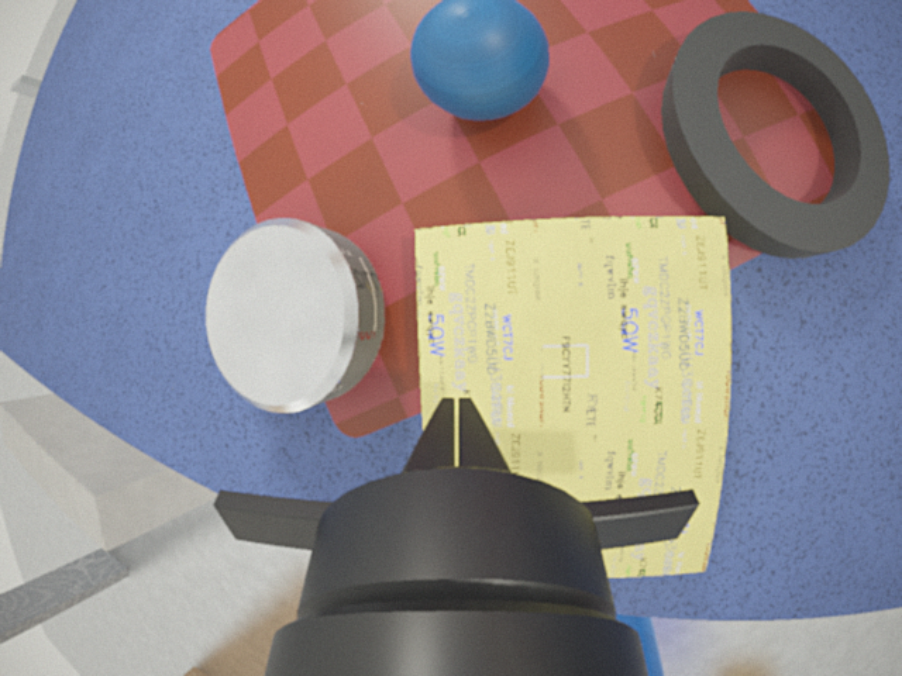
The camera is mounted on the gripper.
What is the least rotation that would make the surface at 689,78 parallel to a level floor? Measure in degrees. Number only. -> 0
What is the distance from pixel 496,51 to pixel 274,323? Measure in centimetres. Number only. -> 13.7
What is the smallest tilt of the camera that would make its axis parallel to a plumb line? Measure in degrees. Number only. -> 14
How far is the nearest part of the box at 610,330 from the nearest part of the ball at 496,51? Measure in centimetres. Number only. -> 4.4
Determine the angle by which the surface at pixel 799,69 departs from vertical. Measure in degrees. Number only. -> 0
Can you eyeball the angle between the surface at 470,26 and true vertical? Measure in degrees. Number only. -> 79
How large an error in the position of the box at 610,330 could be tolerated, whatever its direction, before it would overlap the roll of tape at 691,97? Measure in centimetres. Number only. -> 0.6
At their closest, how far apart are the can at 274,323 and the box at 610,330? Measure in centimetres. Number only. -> 2.2
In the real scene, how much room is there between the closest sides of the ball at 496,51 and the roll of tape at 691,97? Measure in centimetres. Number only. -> 5.1
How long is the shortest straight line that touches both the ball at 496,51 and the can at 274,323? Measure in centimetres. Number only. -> 7.0
